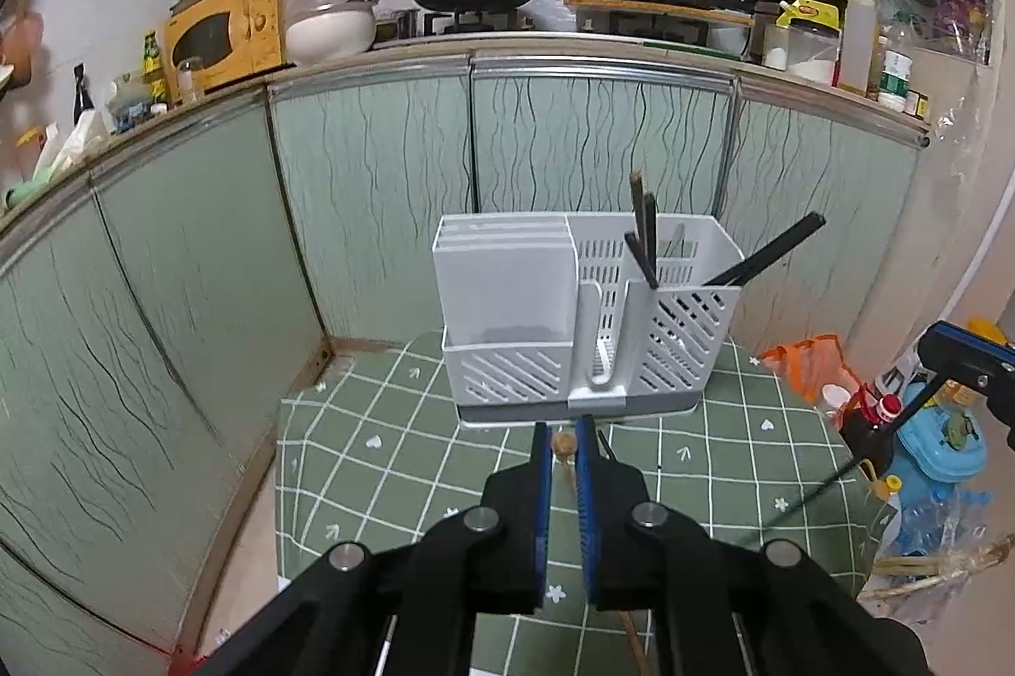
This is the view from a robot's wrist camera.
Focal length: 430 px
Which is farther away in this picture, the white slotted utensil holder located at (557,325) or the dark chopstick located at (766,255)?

white slotted utensil holder

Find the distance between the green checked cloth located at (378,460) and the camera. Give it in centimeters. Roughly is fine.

36

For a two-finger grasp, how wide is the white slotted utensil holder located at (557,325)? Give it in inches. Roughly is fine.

9

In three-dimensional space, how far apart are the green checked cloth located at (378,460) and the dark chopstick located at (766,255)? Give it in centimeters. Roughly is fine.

38

